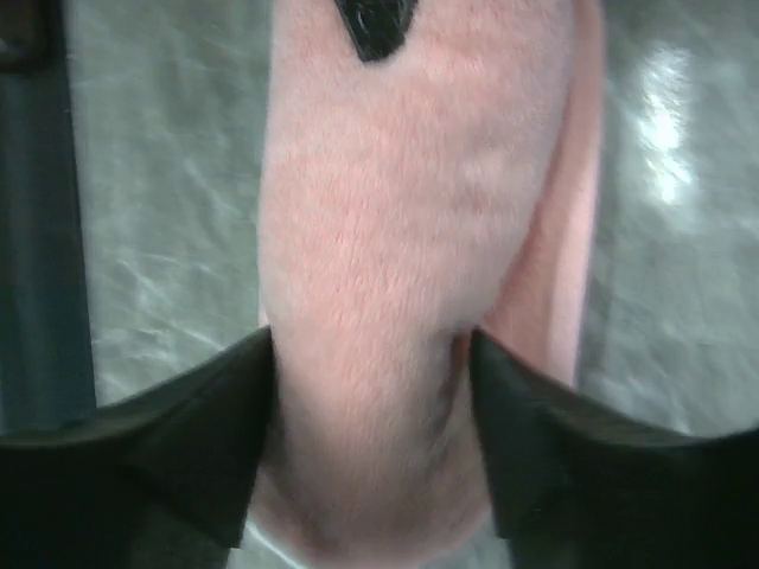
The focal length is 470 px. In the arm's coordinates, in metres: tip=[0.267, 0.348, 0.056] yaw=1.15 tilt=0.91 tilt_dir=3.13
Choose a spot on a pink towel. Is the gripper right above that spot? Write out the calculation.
Pink towel: at (431, 172)
Where the gripper would land: (372, 339)
Offset right in the image ≈ 0.030 m
Offset up in the image ≈ 0.046 m
Image right, in the arm's axes = (cos(yaw), sin(yaw)) = (cos(1.15), sin(1.15)) = (0.408, 0.913)
Image up, in the arm's axes = (-sin(yaw), cos(yaw)) = (-0.913, 0.408)
Move = offset right · image right + offset up · image up = 0.030 · (0.408, 0.913) + 0.046 · (-0.913, 0.408) = (-0.030, 0.046) m
Target = tip + move = (0.267, 0.348) + (-0.030, 0.046) = (0.237, 0.394) m
Distance to move = √((-0.030)² + 0.046²) = 0.055 m
Lined up (within 0.02 m)? 0.055 ≥ 0.02, so no
